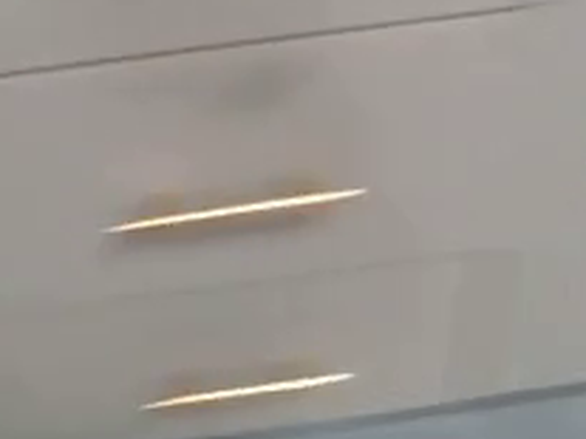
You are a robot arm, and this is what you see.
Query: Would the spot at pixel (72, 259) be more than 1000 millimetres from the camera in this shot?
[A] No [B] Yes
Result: A
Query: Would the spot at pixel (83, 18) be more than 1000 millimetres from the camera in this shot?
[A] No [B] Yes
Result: A
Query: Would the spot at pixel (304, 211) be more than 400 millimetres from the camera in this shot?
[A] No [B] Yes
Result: B
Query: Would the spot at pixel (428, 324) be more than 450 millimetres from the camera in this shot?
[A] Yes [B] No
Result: A
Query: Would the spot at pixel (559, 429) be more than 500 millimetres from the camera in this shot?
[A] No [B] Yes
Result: B
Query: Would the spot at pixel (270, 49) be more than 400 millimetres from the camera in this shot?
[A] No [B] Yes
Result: B
